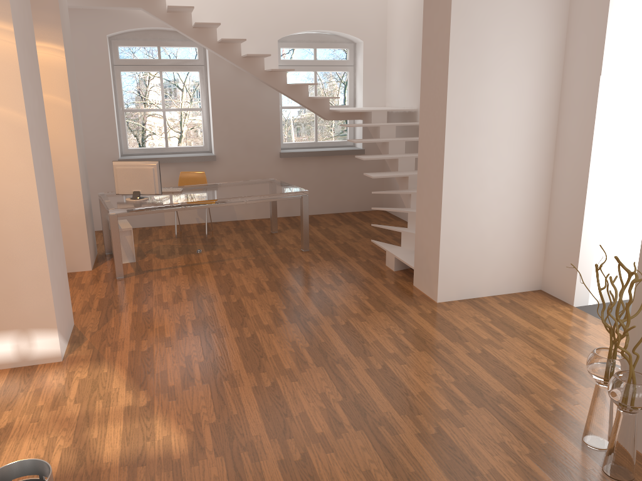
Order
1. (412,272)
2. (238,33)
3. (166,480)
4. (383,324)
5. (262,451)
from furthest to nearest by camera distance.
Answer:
(238,33) > (412,272) > (383,324) > (262,451) > (166,480)

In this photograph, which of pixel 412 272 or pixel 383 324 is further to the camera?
pixel 412 272

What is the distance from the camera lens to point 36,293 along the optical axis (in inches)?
154

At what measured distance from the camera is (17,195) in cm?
371

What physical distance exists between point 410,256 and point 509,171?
142cm

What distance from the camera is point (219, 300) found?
5223mm

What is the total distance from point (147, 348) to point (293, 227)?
397 centimetres

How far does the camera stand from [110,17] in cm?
726

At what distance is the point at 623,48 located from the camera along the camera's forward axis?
446 centimetres

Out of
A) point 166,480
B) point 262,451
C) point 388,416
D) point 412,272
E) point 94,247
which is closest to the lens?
point 166,480

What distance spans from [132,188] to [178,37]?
289 cm

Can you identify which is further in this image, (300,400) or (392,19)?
(392,19)

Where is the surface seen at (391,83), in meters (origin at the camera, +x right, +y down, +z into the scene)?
(1.06, -2.36, 8.36)

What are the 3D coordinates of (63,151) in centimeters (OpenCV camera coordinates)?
(-266, -92, 576)

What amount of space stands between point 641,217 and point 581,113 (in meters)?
1.12

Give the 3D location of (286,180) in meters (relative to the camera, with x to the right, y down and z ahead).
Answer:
(-0.52, -0.91, 8.49)

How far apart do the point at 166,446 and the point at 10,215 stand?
1907 mm

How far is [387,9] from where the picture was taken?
8.26 meters

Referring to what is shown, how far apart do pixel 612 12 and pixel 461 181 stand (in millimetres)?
1726

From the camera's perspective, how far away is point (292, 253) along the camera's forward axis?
263 inches

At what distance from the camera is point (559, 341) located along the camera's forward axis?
4.31 meters

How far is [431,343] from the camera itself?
14.1 feet

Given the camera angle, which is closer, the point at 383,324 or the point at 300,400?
the point at 300,400
